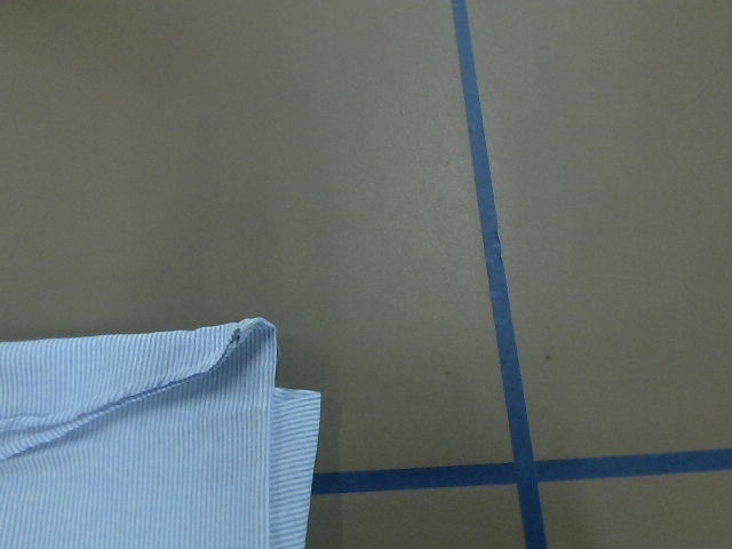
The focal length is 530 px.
Relative to the camera, is pixel [422, 506] nearer than pixel [86, 84]? Write 1 for yes and 0 for no.
Answer: 1
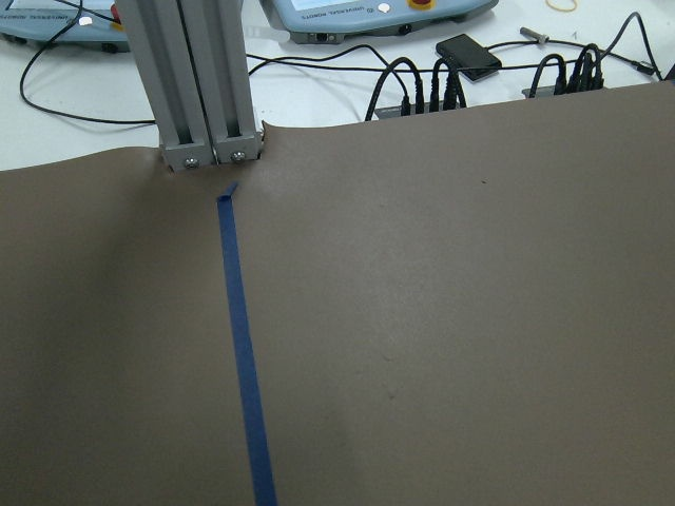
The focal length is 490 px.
Relative to the camera, is pixel [589, 26] nearer than pixel [256, 489]? Write 1 for yes and 0 for no.
Answer: 0
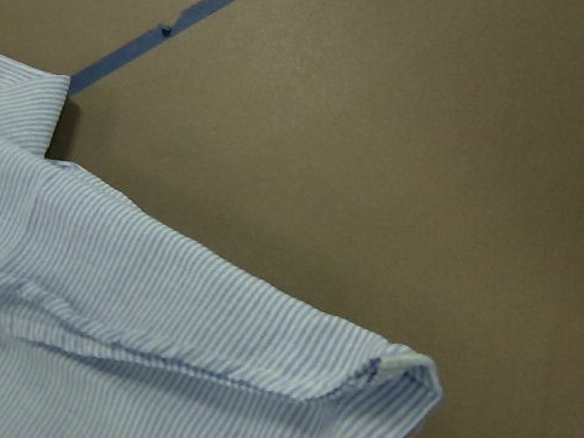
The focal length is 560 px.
Relative to the camera, is pixel [353, 311] nearer than pixel [318, 427]? Write 1 for yes and 0 for no.
Answer: 0
